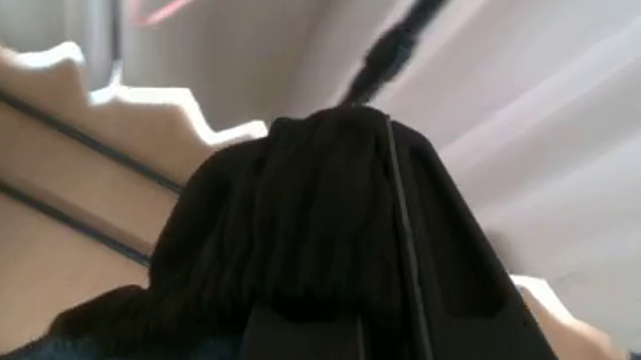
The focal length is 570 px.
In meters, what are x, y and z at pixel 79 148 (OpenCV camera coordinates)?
(-0.475, -0.063, 1.118)

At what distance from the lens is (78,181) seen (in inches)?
43.30

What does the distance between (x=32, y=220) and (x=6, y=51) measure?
35.5 cm

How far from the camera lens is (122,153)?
1140 millimetres

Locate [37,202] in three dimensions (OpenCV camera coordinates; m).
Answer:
(-0.532, 0.043, 1.064)

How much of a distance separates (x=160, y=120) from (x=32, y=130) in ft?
0.804

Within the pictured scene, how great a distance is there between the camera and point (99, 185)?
1.111m

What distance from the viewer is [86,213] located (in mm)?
1089

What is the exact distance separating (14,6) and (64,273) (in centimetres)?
54.1

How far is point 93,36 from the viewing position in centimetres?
111.9

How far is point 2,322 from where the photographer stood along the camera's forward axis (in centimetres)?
99.7

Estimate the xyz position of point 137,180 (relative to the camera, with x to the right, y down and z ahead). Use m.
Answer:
(-0.366, 0.000, 1.139)

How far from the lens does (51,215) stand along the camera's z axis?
1067 millimetres

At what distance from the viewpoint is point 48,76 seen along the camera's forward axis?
113.4cm

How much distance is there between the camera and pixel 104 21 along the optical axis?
3.536 ft
